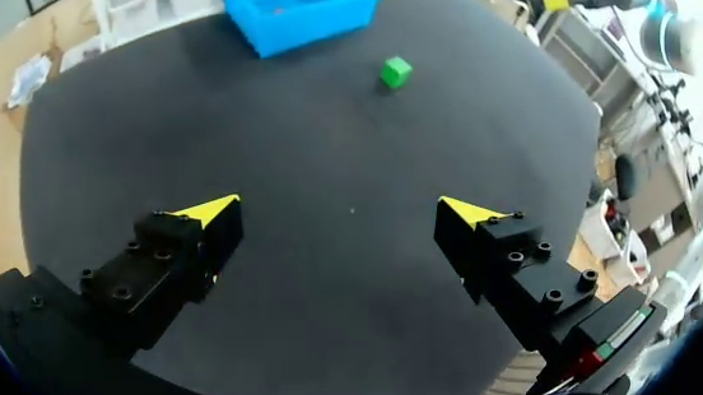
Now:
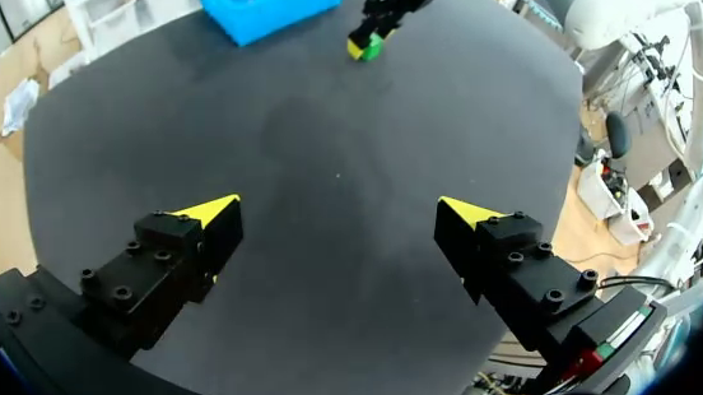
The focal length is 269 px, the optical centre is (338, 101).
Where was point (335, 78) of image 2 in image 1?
[357, 102]
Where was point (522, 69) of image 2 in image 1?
[543, 108]
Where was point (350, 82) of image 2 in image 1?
[372, 108]
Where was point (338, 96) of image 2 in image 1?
[358, 121]
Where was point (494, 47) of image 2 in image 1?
[518, 83]
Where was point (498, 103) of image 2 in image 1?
[517, 143]
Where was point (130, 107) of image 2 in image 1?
[140, 106]
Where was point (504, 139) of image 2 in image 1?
[520, 181]
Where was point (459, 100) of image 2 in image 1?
[479, 136]
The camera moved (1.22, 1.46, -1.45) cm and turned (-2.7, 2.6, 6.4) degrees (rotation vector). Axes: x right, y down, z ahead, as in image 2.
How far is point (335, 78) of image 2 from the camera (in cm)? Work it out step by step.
Same point in image 1: (357, 102)
Lens distortion: small
Without the rotation = (357, 102) rotated by (2.7, -2.6, -6.4) degrees = (344, 88)
Shift in y = 88 - 78 = 10 px
Pixels from centre = 88 - 101 = -13 px
Depth = (focal length * move down - pixels from centre * move ahead) / shift = (269 * 1.46 - (-13) * (-1.45)) / 10 = (392.74 - 18.85) / 10 = 373.89 / 10 = 37.4 cm
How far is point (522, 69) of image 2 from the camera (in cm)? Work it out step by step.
Same point in image 1: (543, 108)
Lens distortion: too large to triangulate
Depth ≈ 48.2 cm
